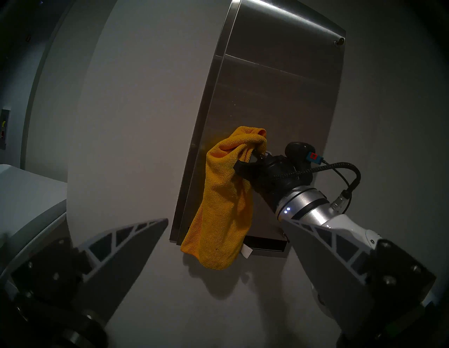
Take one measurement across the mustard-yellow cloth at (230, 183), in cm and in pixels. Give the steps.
Physical span ≈ 29.2 cm
Edges: (207, 267), (246, 126)
Span in pixels = √((246 − 207)² + (267 − 126)²) = 146 px
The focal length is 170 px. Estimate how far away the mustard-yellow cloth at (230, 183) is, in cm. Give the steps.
Depth = focal length × physical span ÷ span in pixels = 170 × 29.2 ÷ 146 = 34.0 cm
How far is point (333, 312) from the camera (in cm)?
6.0
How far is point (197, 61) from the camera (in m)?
0.361
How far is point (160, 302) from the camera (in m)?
0.460
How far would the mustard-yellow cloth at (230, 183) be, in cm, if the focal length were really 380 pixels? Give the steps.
Depth = focal length × physical span ÷ span in pixels = 380 × 29.2 ÷ 146 = 76.0 cm
